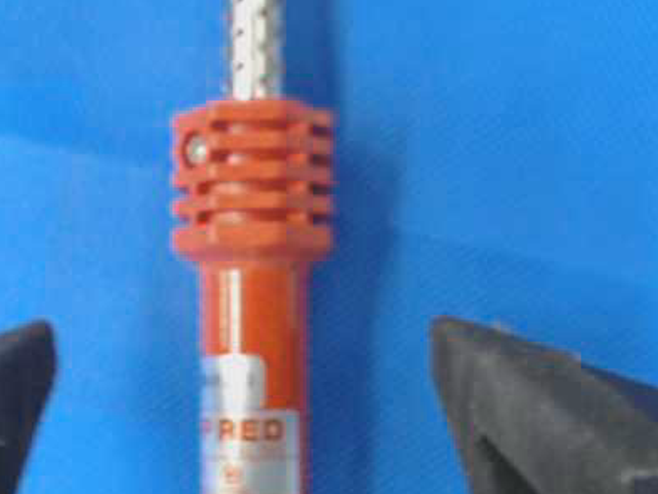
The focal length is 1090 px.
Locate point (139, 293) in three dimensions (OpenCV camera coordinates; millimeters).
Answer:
(-31, 8, 174)

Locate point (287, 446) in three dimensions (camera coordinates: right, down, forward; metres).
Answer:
(-0.006, 0.028, 0.151)

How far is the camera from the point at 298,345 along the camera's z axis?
155mm

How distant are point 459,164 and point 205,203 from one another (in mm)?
42

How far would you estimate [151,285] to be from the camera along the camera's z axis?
0.571ft

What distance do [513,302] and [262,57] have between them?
0.174 feet

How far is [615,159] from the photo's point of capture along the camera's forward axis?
0.17 metres

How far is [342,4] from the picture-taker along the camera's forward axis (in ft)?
0.58

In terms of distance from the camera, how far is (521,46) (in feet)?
0.56

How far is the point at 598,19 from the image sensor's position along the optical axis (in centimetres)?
17.2

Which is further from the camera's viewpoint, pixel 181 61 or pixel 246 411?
pixel 181 61

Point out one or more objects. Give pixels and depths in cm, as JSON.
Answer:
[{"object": "soldering iron", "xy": [250, 439], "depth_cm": 14.9}]

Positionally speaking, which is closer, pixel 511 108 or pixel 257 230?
pixel 257 230

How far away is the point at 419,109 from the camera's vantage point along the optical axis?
0.17 m

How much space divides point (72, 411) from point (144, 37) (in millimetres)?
62

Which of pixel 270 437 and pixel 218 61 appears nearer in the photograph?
pixel 270 437

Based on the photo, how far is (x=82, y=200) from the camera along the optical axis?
6.94 inches

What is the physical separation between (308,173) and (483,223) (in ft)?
0.10
